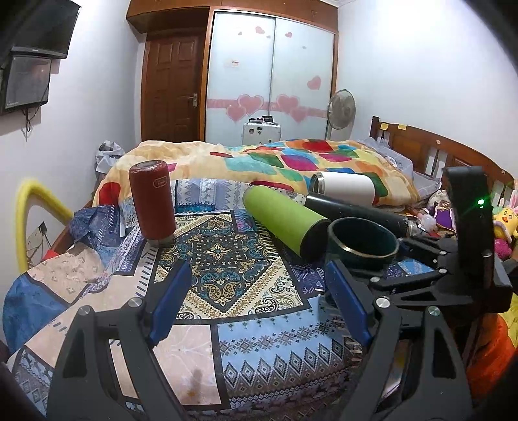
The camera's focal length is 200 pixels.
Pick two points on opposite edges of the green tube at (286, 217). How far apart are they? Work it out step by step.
Actual span: about 5.9 cm
Endpoints: (276, 236), (296, 202)
Span in the image = sqrt((296 - 276)^2 + (236 - 202)^2) = 39 px
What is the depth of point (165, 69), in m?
1.992
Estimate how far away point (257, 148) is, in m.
1.007
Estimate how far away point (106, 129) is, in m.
1.457
